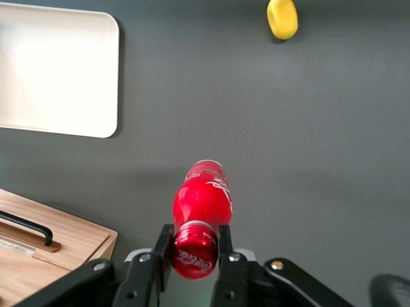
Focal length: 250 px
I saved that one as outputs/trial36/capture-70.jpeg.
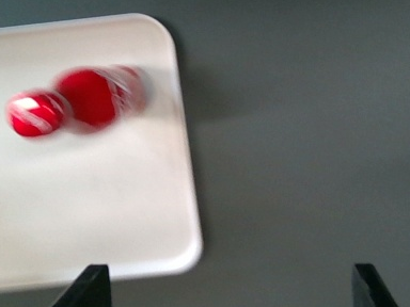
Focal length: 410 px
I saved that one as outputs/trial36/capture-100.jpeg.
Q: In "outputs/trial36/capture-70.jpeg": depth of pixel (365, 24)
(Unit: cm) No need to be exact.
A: 51
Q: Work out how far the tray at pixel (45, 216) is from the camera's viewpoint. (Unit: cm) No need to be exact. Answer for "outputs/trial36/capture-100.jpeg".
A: 45
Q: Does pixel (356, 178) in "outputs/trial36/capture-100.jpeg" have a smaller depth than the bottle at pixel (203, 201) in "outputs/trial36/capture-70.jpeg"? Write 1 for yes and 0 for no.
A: 0
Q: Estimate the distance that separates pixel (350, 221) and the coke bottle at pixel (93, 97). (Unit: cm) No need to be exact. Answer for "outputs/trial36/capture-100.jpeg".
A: 29
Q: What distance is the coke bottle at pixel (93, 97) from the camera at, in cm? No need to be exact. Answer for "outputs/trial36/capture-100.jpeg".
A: 29
